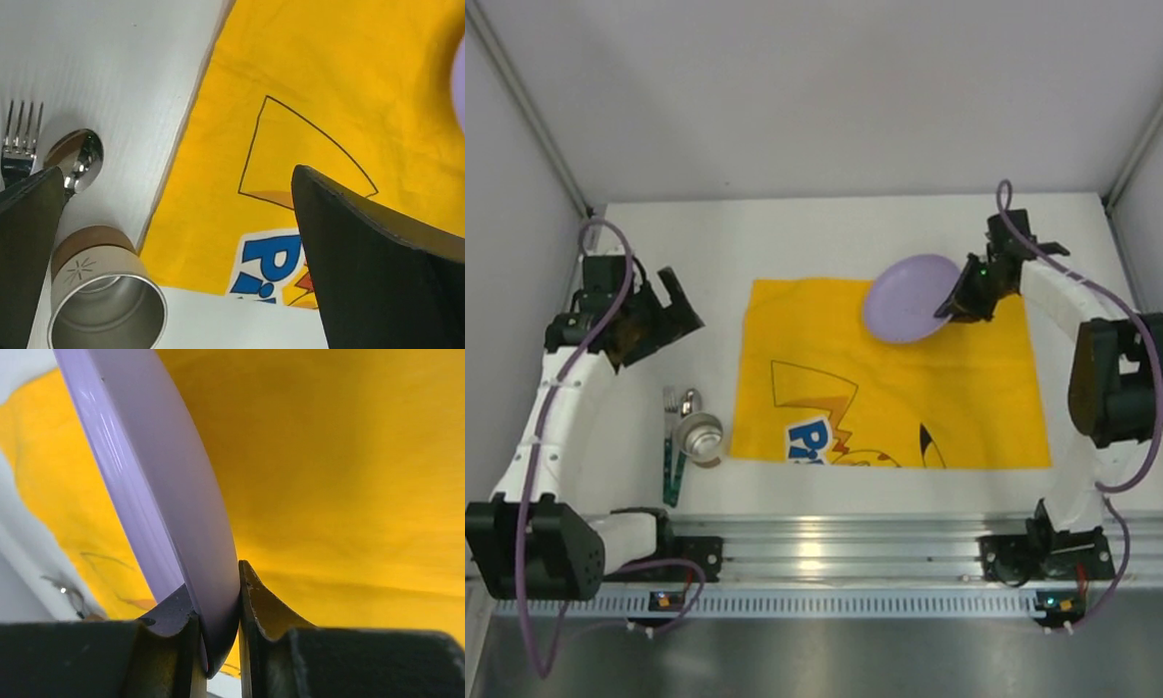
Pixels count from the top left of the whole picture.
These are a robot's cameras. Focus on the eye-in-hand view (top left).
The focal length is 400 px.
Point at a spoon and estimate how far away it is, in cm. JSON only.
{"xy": [74, 157], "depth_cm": 27.6}
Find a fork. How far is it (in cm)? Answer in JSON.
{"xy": [19, 145], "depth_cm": 28.6}
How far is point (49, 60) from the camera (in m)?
0.281
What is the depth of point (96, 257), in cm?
26.9
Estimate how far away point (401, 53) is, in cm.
37.8
